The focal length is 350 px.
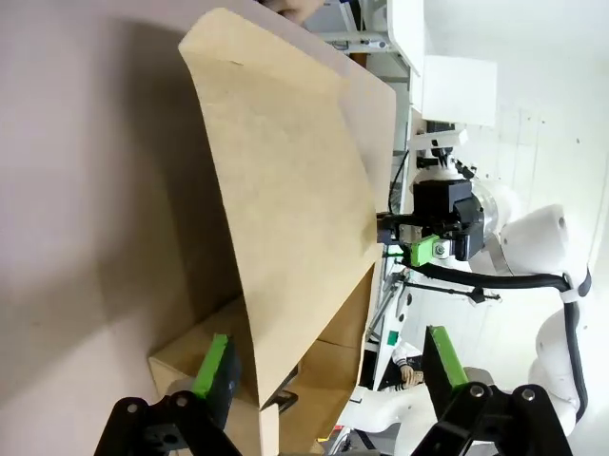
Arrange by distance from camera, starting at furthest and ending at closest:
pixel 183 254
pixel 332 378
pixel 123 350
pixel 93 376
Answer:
pixel 332 378 > pixel 183 254 > pixel 123 350 > pixel 93 376

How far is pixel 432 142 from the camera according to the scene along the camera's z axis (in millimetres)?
378

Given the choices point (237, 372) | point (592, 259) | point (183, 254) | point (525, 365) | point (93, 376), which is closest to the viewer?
point (237, 372)

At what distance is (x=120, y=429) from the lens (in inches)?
2.91

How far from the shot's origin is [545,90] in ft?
7.25

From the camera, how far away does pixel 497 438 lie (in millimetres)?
83

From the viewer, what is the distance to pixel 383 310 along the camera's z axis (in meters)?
1.86

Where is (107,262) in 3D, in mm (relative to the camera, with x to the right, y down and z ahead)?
(-106, 16, 164)

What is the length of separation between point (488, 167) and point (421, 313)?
5.209 ft

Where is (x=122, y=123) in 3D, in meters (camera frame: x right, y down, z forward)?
(-0.096, -0.058, 0.157)

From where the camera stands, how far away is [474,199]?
391 millimetres

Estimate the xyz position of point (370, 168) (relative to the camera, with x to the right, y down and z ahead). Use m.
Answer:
(0.117, -0.115, 0.598)

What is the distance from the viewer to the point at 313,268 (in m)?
0.21

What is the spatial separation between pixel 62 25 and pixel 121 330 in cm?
16.7

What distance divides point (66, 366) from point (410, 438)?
73.9 cm

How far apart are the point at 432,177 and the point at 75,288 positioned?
38.2 centimetres

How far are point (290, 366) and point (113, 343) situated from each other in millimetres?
105

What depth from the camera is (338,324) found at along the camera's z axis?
0.41m

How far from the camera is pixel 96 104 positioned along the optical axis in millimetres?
140

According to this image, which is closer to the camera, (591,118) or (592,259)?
(591,118)

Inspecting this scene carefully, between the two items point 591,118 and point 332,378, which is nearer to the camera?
point 332,378

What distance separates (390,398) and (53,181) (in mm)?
826

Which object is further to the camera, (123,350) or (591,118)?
(591,118)
